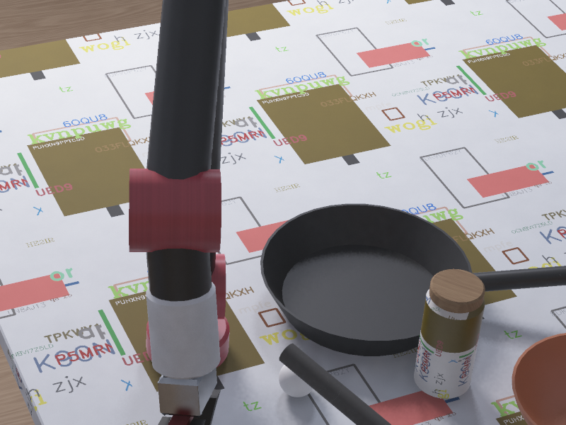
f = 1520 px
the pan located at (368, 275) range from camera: 1.77 metres
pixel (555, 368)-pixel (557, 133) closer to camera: pixel (555, 368)
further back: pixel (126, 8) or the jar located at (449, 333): pixel (126, 8)
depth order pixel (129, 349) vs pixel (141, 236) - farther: pixel (129, 349)
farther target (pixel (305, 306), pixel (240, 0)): pixel (240, 0)
